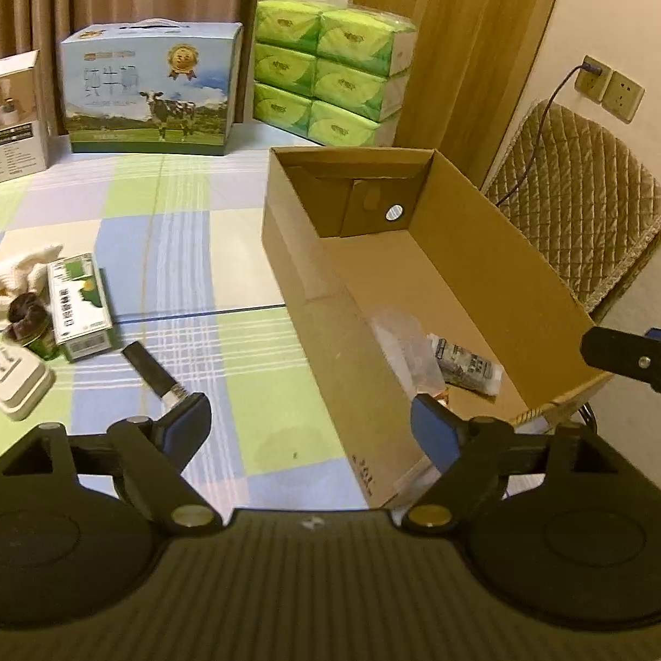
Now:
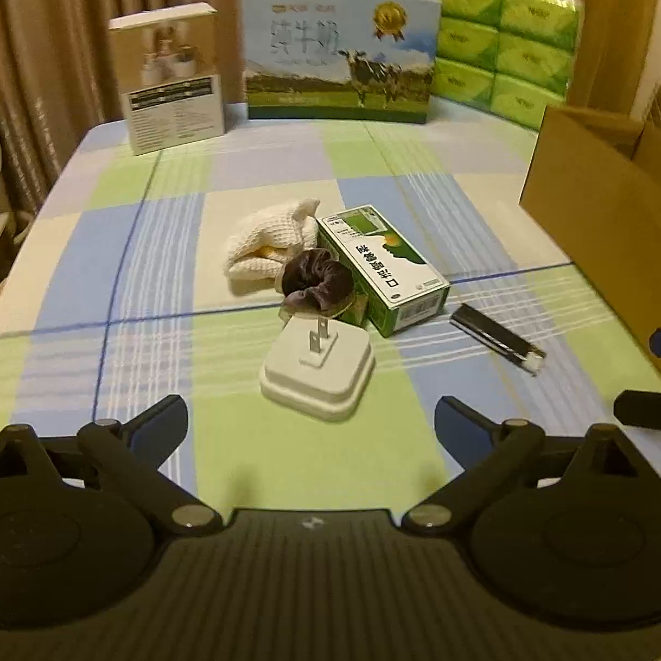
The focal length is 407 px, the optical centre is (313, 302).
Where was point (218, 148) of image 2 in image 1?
[35, 184]
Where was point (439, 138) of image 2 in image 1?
[224, 170]
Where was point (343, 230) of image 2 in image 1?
[59, 275]
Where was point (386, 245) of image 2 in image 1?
[82, 289]
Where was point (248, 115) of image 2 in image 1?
[72, 149]
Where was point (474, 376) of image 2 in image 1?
[119, 403]
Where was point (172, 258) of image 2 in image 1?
out of view
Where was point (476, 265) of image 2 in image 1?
[174, 305]
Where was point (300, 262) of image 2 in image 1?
[18, 302]
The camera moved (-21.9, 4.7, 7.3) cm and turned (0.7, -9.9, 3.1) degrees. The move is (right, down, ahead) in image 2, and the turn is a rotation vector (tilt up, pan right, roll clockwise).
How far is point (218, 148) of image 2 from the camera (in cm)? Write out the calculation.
In image 1: (35, 184)
Lens distortion: too large to triangulate
Estimated depth ≈ 49.0 cm
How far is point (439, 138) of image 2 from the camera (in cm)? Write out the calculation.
In image 1: (224, 170)
Lens distortion: too large to triangulate
Estimated depth ≈ 52.9 cm
